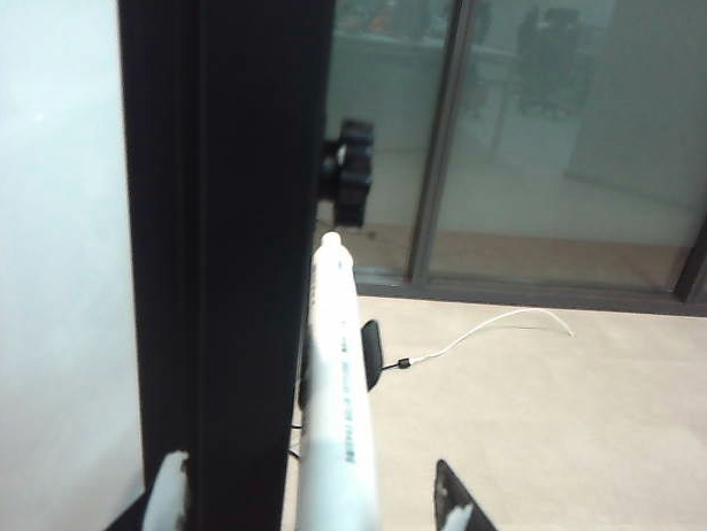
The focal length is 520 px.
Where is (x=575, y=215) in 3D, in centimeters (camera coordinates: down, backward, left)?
(-16.0, -166.4, -70.9)

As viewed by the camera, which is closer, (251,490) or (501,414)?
(251,490)

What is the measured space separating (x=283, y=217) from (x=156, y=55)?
3.4 centimetres

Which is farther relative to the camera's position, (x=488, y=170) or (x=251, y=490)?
(x=488, y=170)

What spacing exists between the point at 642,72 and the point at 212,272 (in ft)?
5.546

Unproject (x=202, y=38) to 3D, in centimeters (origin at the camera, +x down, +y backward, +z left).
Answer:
(-3.5, -8.2, 2.3)

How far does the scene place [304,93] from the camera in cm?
8.9

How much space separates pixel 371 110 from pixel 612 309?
1.090 meters

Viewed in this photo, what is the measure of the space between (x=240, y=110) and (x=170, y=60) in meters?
0.014

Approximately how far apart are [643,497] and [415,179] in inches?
39.20

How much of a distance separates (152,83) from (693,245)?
2.023 m

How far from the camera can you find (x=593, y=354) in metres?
1.610

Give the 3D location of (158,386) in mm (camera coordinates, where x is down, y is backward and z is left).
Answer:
(27, -118, 44)

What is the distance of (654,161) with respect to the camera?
159.2 centimetres

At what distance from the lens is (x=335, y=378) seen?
113 millimetres

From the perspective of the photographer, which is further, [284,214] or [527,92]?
[527,92]

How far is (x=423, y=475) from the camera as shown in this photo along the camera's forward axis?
1162mm

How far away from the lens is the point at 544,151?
1.556 meters

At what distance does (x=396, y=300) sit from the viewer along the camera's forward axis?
1747 millimetres

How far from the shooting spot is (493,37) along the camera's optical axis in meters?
1.396

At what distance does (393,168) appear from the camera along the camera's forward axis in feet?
5.123
